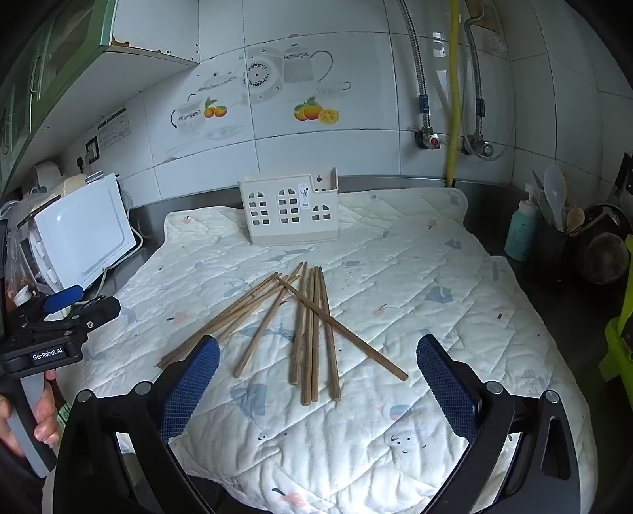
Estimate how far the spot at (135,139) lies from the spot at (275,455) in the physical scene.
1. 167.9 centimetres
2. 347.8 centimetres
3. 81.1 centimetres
3.
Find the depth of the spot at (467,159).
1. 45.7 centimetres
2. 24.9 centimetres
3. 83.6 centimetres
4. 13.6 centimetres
1.
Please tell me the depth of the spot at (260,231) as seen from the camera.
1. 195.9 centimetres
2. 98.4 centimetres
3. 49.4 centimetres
3.
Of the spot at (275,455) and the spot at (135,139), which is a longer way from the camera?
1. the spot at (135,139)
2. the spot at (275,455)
1.
